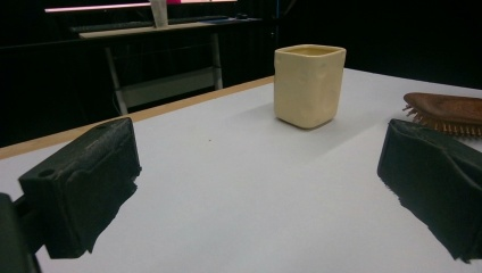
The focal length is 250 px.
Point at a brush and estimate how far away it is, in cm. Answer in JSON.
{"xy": [446, 113], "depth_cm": 32.2}
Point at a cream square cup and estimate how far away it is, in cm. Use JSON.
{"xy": [308, 64], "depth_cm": 32.5}
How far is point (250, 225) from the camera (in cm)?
22.1
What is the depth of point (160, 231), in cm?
22.0
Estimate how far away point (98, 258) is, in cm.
19.7
